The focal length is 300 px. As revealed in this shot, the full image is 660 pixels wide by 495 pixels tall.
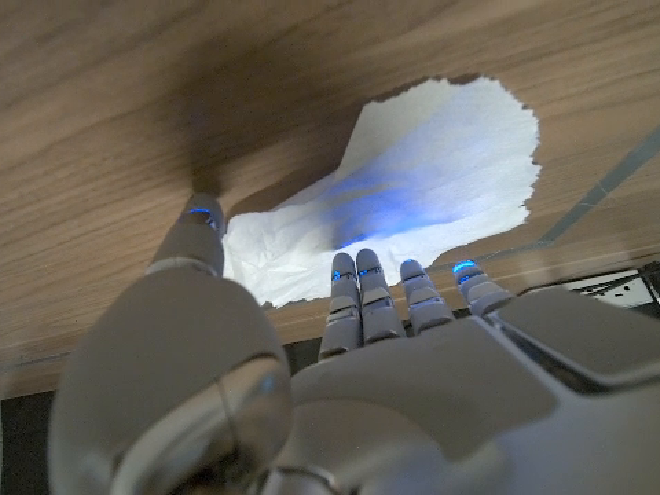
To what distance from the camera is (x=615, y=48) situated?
122 mm

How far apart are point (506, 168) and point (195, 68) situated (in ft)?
0.53

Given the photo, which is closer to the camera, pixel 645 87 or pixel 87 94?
pixel 87 94

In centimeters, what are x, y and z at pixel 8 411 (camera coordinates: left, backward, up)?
(91.0, -75.5, -42.7)

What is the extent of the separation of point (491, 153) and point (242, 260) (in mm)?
146

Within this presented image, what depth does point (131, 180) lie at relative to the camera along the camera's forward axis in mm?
126

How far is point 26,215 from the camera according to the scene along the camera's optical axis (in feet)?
0.43

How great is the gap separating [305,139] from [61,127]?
0.09 m

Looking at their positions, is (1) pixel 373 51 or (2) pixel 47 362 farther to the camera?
(2) pixel 47 362

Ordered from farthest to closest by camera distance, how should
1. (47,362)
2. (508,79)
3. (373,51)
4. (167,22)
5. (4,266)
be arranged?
(47,362) → (4,266) → (508,79) → (373,51) → (167,22)

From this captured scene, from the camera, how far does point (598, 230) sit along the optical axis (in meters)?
0.30

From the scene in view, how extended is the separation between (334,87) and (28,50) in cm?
8.9

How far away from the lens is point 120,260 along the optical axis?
18.4cm

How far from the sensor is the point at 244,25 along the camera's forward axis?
85 mm

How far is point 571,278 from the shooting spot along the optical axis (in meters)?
0.48

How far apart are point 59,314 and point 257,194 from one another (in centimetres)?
23.6

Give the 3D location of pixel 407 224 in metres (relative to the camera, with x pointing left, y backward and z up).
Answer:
(-0.052, -0.217, 0.014)

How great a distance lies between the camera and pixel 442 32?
10.1 cm

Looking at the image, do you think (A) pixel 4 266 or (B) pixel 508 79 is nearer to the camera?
(B) pixel 508 79

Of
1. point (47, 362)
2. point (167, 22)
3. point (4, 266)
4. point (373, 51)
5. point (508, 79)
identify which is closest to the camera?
point (167, 22)

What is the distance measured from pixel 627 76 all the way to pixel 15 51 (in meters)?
0.21

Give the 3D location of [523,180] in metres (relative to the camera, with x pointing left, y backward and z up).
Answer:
(-0.110, -0.191, 0.035)

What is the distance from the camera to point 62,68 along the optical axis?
0.273ft
